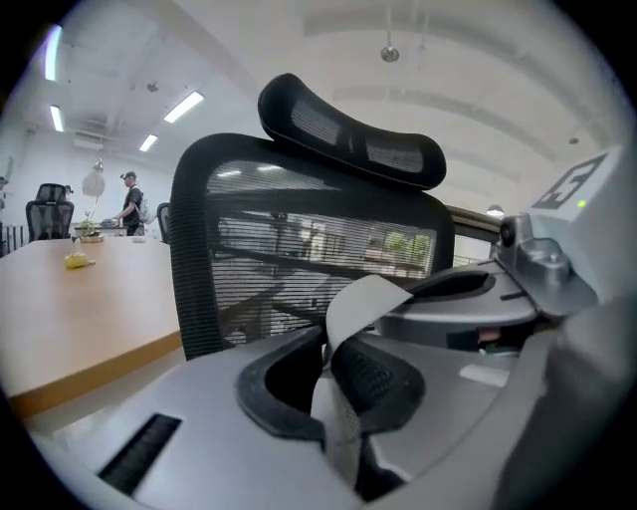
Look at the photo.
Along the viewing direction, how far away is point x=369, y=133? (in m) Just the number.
0.236
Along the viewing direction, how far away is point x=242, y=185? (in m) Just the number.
0.163
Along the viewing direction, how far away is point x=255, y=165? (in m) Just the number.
0.168
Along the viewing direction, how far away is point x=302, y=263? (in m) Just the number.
0.193
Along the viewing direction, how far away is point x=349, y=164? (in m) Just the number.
0.210
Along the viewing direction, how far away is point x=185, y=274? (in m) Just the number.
0.124
